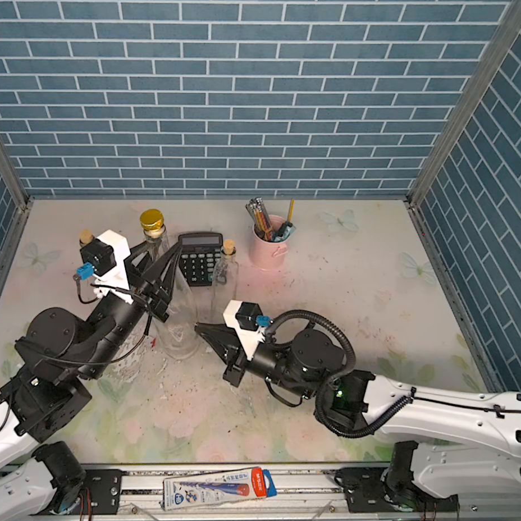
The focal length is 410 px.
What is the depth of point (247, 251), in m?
1.11
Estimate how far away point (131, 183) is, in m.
1.24
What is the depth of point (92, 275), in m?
0.48
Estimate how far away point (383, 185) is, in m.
1.25
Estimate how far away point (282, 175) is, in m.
1.21
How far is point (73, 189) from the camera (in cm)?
125.5
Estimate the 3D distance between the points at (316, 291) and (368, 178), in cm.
41.6
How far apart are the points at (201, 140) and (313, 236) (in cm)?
40.8
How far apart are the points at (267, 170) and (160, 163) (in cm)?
30.9
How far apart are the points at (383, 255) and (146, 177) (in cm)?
69.9
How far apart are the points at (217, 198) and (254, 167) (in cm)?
15.5
